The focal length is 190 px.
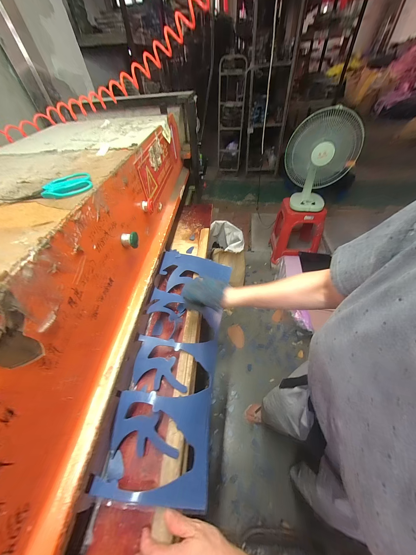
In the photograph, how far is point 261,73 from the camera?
1.887m

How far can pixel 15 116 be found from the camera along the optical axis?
3.786 ft

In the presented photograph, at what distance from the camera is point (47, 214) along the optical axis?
11.76 inches

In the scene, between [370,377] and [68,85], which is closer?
[370,377]

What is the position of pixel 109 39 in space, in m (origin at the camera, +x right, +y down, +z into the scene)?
(-0.881, -2.123, 1.721)

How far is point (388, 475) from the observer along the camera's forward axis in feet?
0.540

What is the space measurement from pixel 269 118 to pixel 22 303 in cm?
282.4

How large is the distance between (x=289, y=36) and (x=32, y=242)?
236.6 cm

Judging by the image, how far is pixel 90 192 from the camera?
12.85 inches

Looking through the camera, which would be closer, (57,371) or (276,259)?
(57,371)

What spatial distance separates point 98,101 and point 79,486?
1.212 metres

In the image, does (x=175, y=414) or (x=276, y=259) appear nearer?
(x=175, y=414)

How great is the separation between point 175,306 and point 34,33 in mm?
1986

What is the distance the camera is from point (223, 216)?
2.260 metres

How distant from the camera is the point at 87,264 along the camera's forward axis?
320mm

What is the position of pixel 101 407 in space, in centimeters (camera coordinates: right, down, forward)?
(-17.6, 21.5, 31.9)

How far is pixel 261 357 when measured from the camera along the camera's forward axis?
51.39 inches

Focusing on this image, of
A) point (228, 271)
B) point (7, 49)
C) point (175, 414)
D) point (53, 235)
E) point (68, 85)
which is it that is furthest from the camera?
point (68, 85)

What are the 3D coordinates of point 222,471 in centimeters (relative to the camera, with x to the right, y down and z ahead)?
(6.9, 95.3, 94.6)

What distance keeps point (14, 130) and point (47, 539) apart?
1.250 m

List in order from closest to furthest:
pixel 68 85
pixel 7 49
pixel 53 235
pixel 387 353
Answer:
pixel 387 353 < pixel 53 235 < pixel 7 49 < pixel 68 85

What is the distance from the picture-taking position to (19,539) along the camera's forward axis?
210 mm

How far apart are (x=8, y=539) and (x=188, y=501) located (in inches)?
8.76
